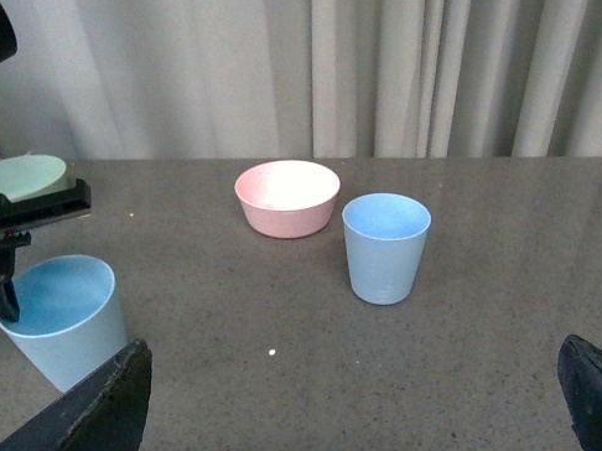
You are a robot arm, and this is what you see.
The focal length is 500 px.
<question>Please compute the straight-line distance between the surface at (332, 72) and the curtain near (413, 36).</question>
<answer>0.11 metres</answer>
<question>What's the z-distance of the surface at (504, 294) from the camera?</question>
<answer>0.47 metres</answer>
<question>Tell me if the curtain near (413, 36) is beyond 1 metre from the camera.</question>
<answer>No</answer>
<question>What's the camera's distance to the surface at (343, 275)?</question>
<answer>0.50 metres</answer>
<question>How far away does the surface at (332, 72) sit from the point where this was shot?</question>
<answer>0.66 metres</answer>
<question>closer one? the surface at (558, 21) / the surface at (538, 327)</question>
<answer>The surface at (538, 327)</answer>
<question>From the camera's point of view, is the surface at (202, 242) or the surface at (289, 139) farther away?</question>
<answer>The surface at (289, 139)</answer>
